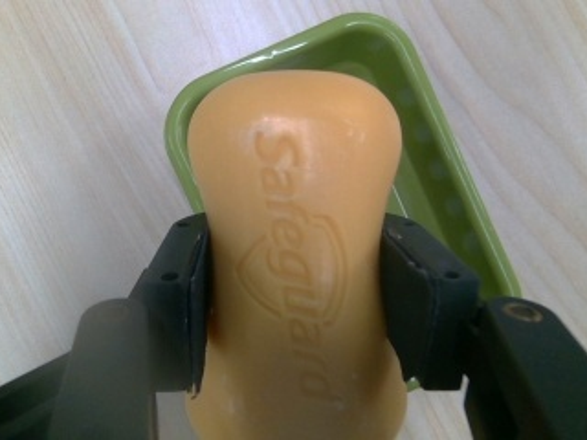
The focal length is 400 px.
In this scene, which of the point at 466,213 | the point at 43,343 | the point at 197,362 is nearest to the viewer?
the point at 197,362

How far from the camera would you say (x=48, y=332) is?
166 millimetres

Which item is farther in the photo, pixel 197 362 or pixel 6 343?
pixel 6 343

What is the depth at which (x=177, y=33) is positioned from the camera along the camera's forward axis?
0.559 feet

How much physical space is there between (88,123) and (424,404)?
0.191 metres

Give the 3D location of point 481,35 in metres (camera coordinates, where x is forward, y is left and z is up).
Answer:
(0.181, -0.081, 0.080)

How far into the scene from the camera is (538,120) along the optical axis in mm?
182

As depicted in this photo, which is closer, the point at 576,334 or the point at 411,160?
the point at 411,160

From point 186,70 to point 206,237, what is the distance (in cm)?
11.1

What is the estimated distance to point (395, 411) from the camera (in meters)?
0.092

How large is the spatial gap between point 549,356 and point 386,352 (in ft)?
0.115

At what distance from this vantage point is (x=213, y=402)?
0.088m

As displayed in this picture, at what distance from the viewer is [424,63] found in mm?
179

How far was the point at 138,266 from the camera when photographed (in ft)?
0.551

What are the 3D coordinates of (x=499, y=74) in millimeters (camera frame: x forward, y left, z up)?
(181, -89, 63)

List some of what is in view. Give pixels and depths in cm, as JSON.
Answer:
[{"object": "green soap dish", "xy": [426, 138], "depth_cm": 14.7}]

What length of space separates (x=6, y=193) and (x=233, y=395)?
0.147 m

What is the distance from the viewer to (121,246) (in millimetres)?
168
